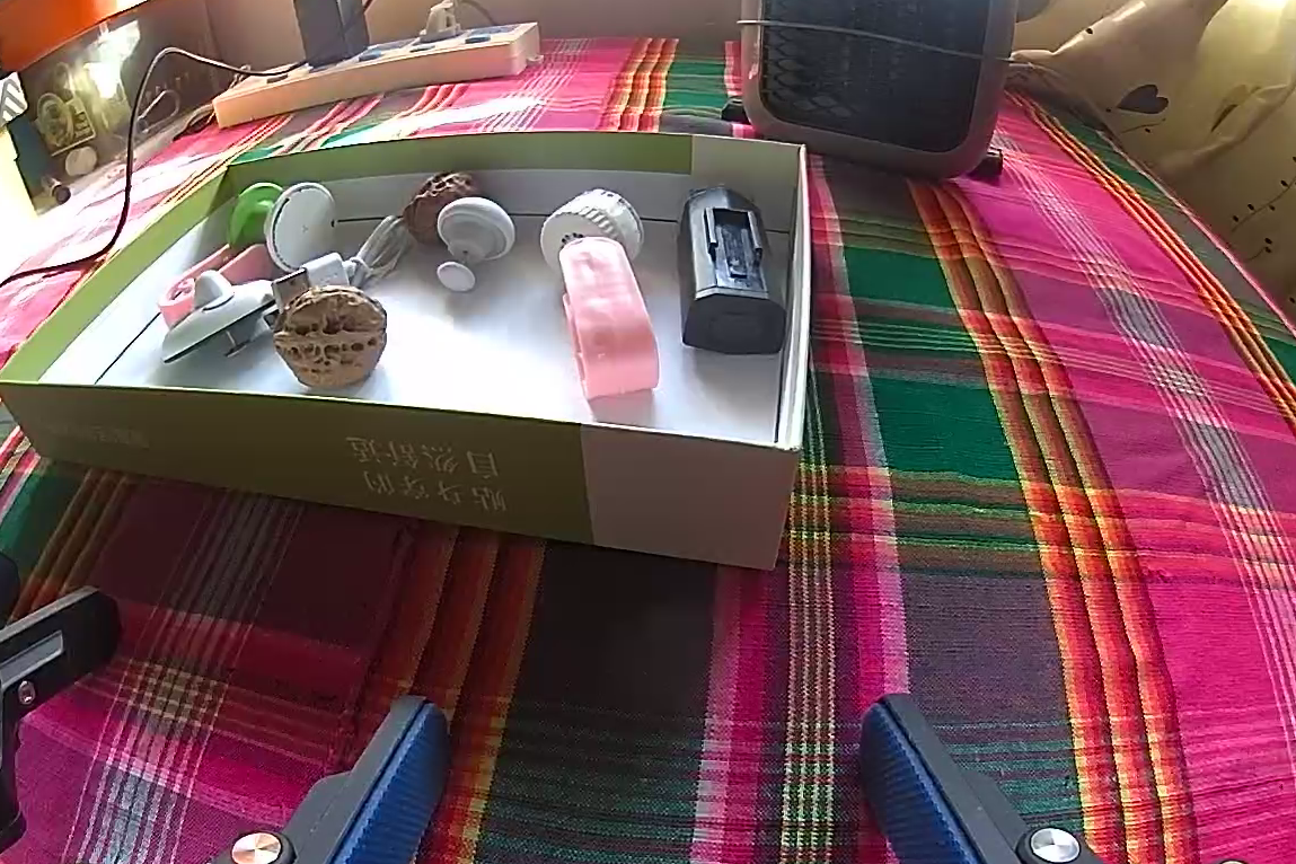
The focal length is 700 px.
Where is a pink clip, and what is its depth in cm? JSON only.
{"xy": [605, 310], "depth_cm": 16.0}
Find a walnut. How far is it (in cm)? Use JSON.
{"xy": [328, 331], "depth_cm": 16.5}
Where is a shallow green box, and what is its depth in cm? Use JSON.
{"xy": [610, 483], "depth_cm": 12.7}
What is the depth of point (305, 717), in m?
0.123
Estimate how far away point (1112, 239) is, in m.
0.249
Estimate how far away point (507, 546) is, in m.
0.149
